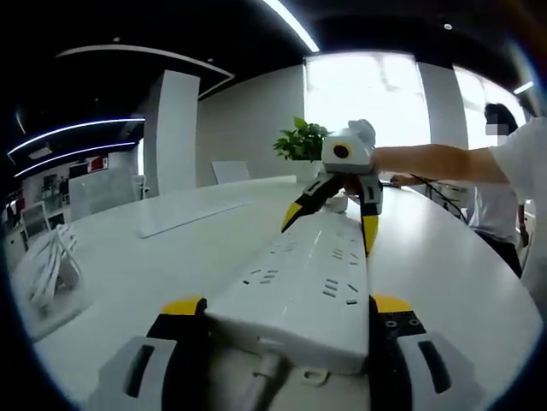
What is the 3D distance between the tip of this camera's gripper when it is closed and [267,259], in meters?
0.021

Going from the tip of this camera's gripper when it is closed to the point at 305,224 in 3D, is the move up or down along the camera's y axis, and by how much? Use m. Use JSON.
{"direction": "up", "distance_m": 0.039}

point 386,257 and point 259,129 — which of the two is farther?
point 259,129

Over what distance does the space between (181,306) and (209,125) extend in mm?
3888

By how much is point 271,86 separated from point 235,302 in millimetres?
3169

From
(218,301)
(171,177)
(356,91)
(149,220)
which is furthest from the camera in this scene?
(171,177)

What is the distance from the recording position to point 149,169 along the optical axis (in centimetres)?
216.8

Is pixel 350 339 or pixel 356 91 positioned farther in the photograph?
pixel 356 91

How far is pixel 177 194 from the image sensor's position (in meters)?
0.697

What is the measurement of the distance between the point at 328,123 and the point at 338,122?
0.147 meters

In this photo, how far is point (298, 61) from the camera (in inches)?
80.81

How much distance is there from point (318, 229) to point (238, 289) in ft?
0.395

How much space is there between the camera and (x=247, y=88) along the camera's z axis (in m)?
2.599

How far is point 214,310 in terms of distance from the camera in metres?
0.078

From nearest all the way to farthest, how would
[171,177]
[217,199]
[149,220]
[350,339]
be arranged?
[350,339] → [149,220] → [217,199] → [171,177]

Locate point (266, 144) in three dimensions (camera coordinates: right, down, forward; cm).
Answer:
(-24.7, -113.1, 272.1)

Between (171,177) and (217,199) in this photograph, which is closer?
(217,199)

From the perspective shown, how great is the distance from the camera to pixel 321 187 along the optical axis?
0.285m

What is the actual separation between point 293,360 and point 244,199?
49.2 cm

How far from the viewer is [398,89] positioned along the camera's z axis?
5.172 ft

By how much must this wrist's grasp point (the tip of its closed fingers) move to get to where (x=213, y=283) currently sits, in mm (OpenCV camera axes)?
(-57, 10, 18)

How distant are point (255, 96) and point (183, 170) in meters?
1.729

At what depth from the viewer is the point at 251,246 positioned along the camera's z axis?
219 millimetres

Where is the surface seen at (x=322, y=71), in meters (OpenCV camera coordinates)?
(0.606, -2.122, 1.990)

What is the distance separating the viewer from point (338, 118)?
6.994 feet

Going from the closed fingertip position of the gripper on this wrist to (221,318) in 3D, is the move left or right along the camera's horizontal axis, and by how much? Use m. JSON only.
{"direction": "left", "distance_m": 0.026}

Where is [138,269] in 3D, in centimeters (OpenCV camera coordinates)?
(-15.7, 6.0, 14.6)
